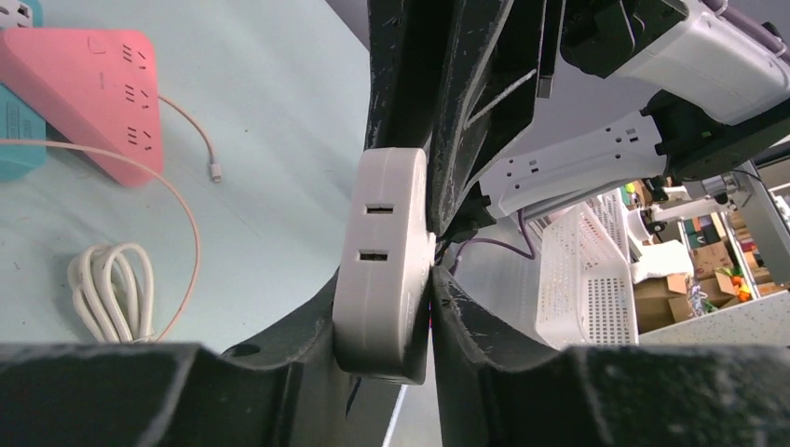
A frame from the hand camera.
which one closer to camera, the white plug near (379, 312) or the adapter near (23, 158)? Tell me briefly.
The white plug is the nearer one.
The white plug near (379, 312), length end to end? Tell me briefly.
6.4 cm, roughly.
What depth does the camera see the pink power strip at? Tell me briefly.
Approximately 31.0 cm.
